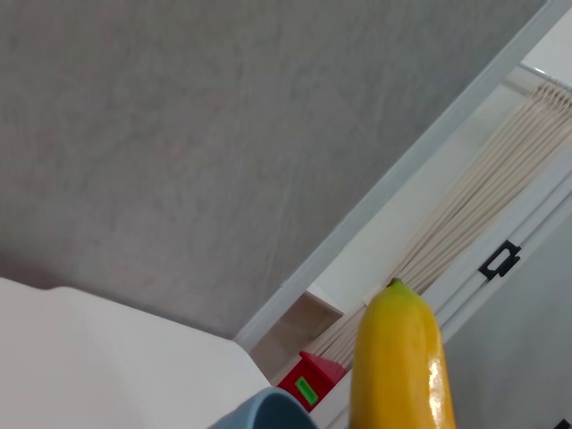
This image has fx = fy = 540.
Relative to the camera, pixel (520, 157) sits at a depth of 235 centimeters.
The distance between the lens and pixel (185, 15) is 52 centimeters.
The scene depth at pixel (156, 241) is 70 centimeters.
Between pixel (465, 290) and pixel (183, 404), the one that comes first in depth is pixel (183, 404).
For pixel (197, 257) versus pixel (357, 196), closer to the camera is pixel (197, 257).
The vector from pixel (197, 257) to pixel (185, 15) has a length of 36 centimeters.
